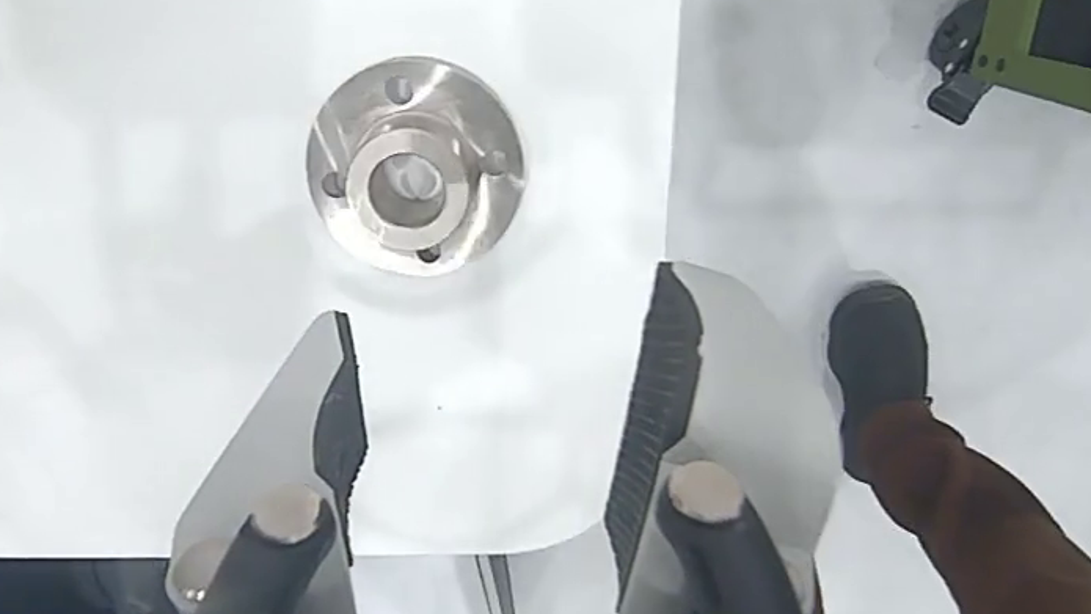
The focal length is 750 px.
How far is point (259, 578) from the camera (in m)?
0.081
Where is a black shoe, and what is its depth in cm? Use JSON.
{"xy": [876, 344], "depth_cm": 84.0}
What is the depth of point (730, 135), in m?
0.794
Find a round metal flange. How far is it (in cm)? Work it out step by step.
Location: (415, 154)
Opposite edges: (362, 72), (467, 260)
Size in pixels = √((467 - 362)² + (260 - 72)²) = 215 px
Physical size ≈ 5.4 cm
Depth = focal length × physical size / size in pixels = 750 × 5.4 / 215 = 18.8 cm
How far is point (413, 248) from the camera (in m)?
0.184
